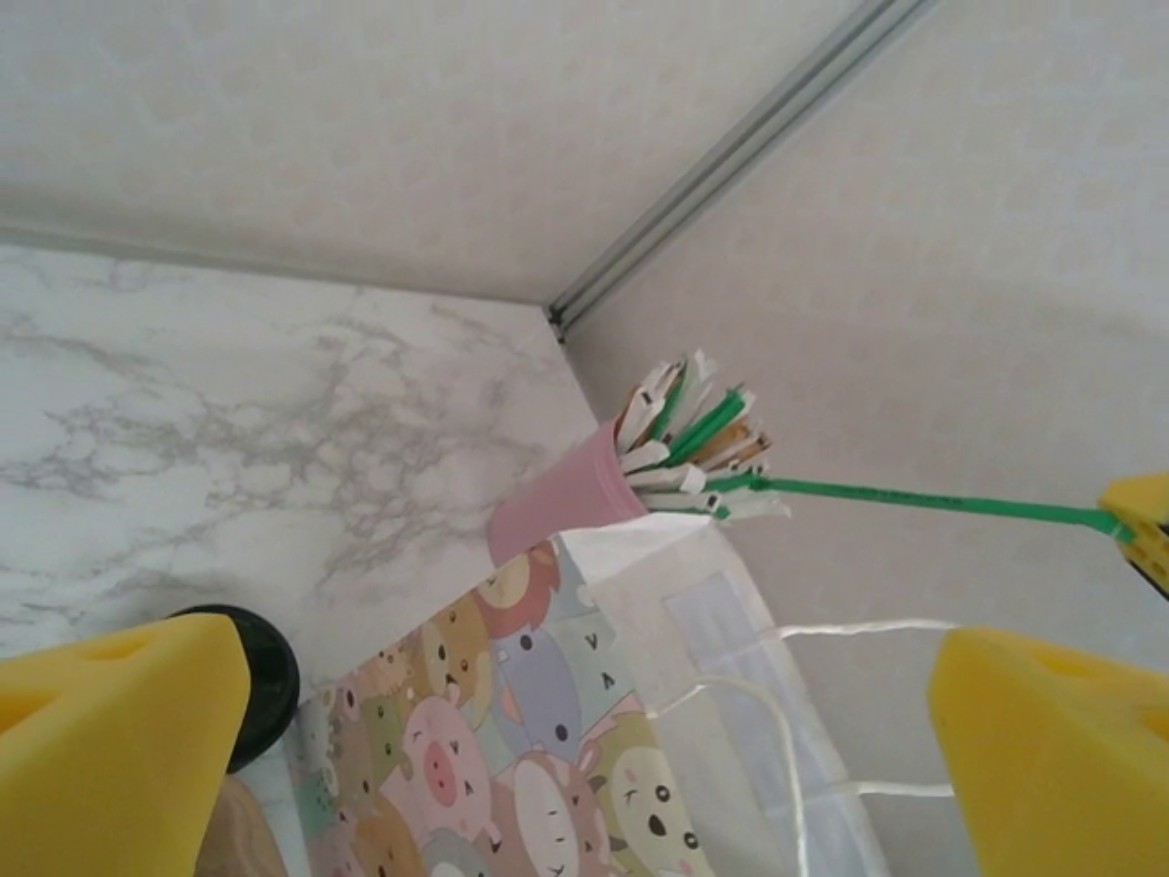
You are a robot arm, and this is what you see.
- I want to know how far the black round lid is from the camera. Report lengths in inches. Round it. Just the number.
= 15
